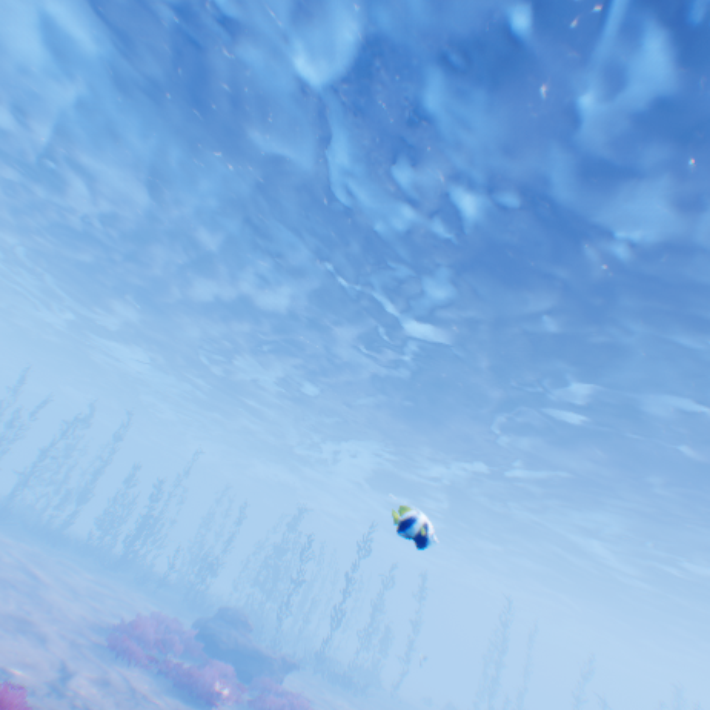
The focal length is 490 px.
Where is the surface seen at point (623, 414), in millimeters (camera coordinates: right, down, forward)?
(9265, 2040, 17503)

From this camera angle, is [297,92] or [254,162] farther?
[254,162]

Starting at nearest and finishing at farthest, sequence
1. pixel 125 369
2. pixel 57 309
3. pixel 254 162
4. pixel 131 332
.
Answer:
pixel 254 162, pixel 131 332, pixel 57 309, pixel 125 369

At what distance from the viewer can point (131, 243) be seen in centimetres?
2072

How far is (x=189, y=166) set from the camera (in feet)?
48.9

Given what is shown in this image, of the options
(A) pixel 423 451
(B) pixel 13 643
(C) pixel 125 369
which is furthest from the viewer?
(C) pixel 125 369

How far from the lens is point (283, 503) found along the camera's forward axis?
72791mm

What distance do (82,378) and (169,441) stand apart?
17120 mm

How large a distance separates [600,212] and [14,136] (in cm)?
1921

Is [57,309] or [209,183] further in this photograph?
[57,309]

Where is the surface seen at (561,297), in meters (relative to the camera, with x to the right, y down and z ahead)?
(5.63, -1.59, 13.72)

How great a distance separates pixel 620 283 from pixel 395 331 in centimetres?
793

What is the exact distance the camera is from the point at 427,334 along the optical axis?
17.9m

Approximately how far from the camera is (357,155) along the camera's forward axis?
12.2 meters

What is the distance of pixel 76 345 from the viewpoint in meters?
40.0

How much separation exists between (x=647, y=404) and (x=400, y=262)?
30.9 ft

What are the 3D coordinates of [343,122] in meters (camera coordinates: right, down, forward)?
(-0.29, -5.44, 11.47)

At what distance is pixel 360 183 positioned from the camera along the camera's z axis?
12906 mm

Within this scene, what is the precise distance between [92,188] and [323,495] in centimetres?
4255

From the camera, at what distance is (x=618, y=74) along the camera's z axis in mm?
8599

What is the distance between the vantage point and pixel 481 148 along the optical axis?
10740 mm

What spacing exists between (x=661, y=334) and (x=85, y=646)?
56.2 ft
